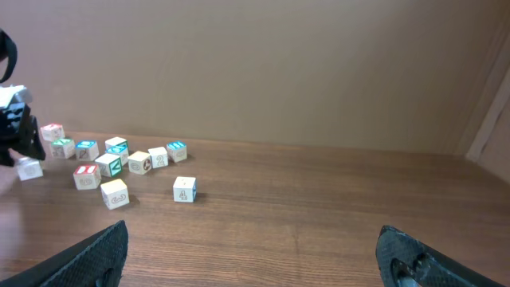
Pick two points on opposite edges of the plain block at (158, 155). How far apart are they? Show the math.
True size ≈ 3.9 cm
Opposite edges: (157, 147), (160, 167)
Apparent size = sqrt((160 - 157)^2 + (167 - 147)^2) = 20 px
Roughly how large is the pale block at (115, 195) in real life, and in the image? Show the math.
True size ≈ 4.1 cm
Opposite edges: (111, 181), (119, 207)
Apparent size = sqrt((119 - 111)^2 + (207 - 181)^2) = 27 px
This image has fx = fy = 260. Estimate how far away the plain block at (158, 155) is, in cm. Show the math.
Depth = focal length * true size / apparent size = 260 * 3.9 / 20 = 50.7 cm
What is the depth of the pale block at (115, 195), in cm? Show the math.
Depth = focal length * true size / apparent size = 260 * 4.1 / 27 = 39.5 cm
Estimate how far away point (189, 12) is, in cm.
52.5
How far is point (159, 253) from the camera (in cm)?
31.7
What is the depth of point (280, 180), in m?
0.49
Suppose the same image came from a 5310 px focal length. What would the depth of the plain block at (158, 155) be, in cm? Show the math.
Depth = focal length * true size / apparent size = 5310 * 3.9 / 20 = 1035.5 cm
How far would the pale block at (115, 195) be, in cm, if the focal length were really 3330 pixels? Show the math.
Depth = focal length * true size / apparent size = 3330 * 4.1 / 27 = 505.7 cm
